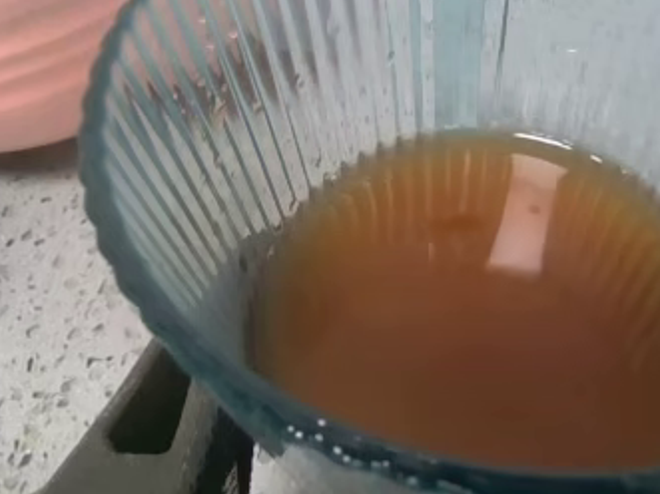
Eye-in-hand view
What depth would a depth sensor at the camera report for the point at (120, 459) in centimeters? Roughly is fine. 8
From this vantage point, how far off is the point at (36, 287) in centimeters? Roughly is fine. 19
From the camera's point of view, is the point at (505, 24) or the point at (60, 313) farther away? point at (60, 313)
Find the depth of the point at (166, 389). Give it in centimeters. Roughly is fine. 9
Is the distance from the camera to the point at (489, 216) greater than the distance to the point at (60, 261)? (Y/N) N.
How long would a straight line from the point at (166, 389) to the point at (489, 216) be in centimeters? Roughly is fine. 7
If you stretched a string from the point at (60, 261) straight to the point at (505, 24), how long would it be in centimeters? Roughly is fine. 14
